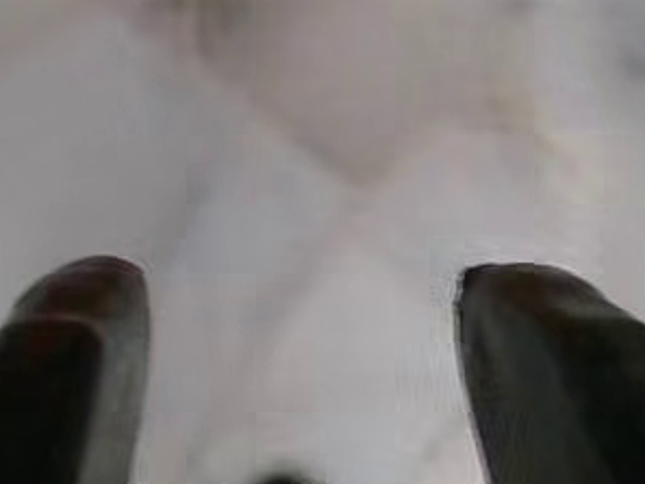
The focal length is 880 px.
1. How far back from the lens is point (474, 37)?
68.7cm
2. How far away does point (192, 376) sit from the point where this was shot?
64.4cm
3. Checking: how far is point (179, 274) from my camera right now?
65.0cm
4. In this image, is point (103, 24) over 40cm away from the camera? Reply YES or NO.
YES
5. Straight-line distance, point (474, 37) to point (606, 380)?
64.5cm
